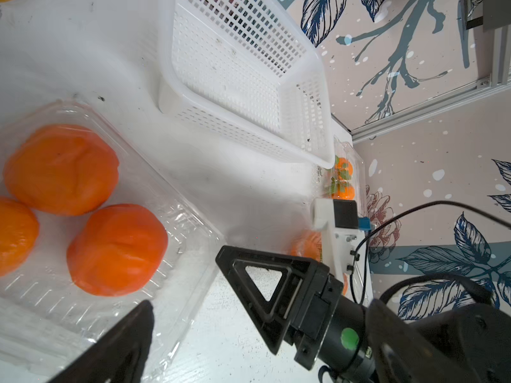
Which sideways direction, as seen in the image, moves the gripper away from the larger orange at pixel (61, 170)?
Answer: right
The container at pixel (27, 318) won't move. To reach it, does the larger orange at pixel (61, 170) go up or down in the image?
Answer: down
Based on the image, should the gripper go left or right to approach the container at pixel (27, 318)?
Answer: left
